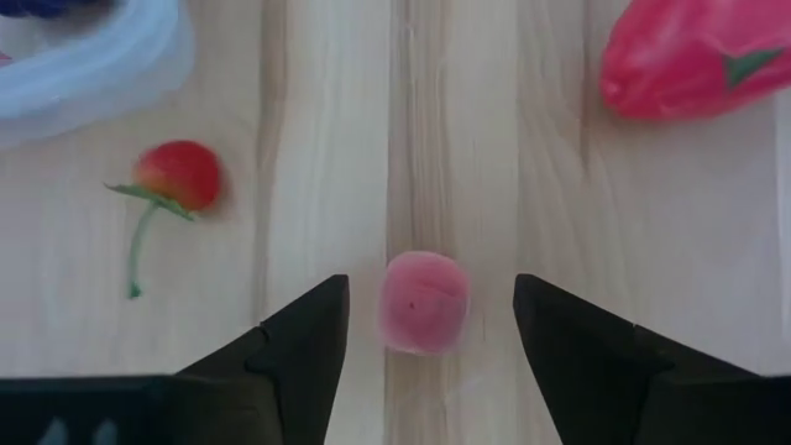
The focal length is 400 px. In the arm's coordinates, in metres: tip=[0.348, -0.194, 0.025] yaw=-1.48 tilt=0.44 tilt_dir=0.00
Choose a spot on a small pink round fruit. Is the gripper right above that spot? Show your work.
Small pink round fruit: at (424, 307)
Going straight down, the gripper lands at: (432, 293)
Offset right in the picture ≈ -0.002 m
Offset up in the picture ≈ -0.004 m
Picture right, in the arm's axes = (cos(yaw), sin(yaw)) = (cos(-1.48), sin(-1.48)) = (0.091, -0.996)
Picture up, in the arm's axes = (-sin(yaw), cos(yaw)) = (0.996, 0.091)
Move = offset right × picture right + offset up × picture up = -0.002 × (0.091, -0.996) + (-0.004) × (0.996, 0.091) = (-0.004, 0.002) m
New position = tip + move = (0.348, -0.194) + (-0.004, 0.002) = (0.344, -0.192) m
Length of the move = √((-0.004)² + 0.002²) = 0.004 m
Lined up (within 0.02 m)? 0.004 < 0.02, so yes
